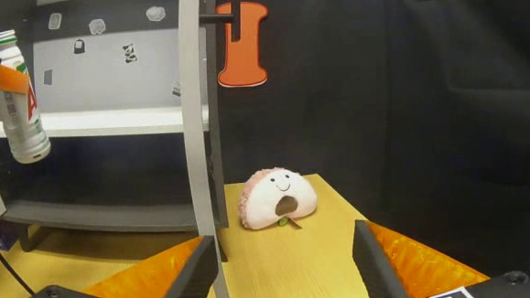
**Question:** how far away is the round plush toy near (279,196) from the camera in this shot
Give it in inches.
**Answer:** ~27.0 in

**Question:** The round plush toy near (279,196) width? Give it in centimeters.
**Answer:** ~18.9 cm

